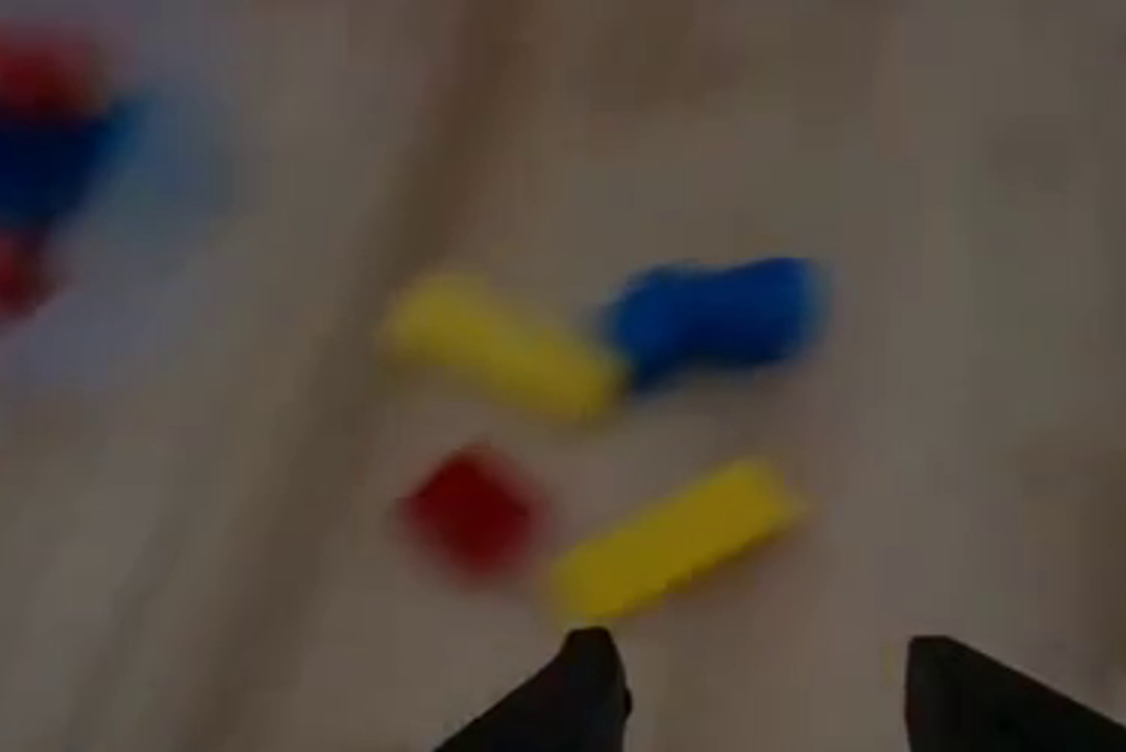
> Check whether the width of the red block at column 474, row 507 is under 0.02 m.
no
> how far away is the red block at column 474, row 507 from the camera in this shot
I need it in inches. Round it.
around 11 in
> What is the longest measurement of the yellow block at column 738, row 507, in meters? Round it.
around 0.08 m
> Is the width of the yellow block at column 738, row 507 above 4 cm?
no
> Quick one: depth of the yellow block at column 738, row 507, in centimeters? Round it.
around 30 cm
